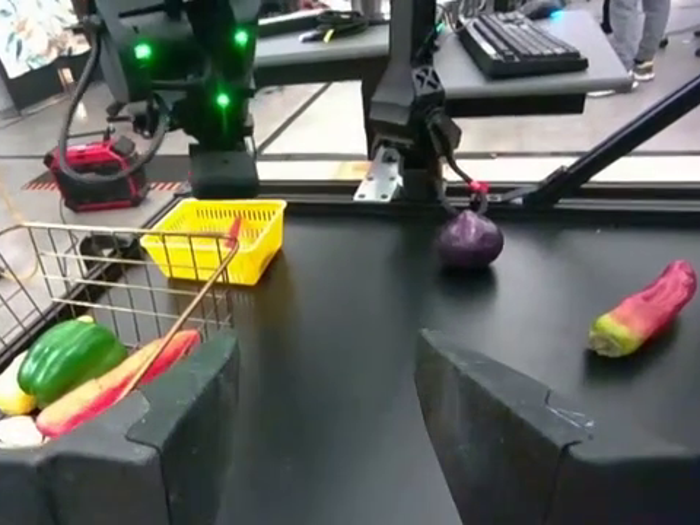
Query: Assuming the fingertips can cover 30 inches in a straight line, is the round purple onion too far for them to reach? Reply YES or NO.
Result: NO
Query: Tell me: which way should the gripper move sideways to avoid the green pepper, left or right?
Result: right
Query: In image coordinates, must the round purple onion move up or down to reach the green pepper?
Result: down
